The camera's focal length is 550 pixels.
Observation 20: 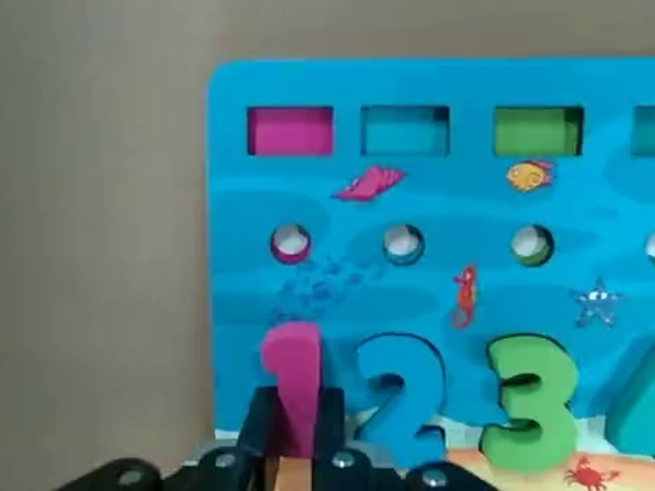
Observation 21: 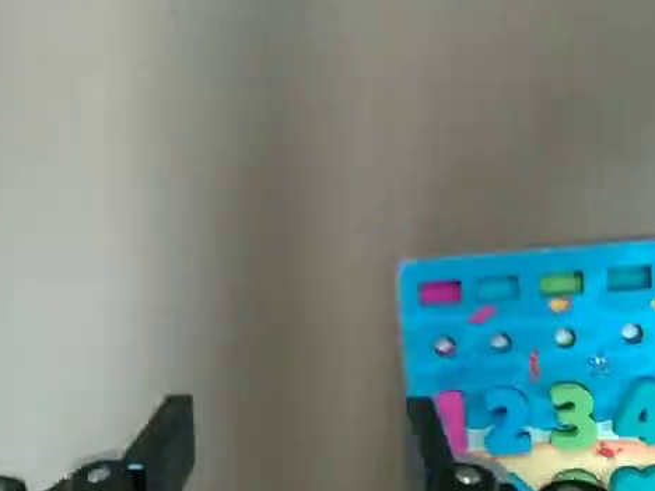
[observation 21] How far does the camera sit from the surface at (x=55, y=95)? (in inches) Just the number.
13.7
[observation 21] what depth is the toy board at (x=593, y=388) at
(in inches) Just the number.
12.7
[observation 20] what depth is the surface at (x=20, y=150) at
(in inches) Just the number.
6.6
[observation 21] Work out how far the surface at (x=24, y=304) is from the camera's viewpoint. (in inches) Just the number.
14.1
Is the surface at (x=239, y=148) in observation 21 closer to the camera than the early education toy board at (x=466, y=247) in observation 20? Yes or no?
No
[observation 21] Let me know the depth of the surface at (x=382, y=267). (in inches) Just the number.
13.1
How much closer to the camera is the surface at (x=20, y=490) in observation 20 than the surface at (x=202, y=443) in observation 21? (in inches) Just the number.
6.8
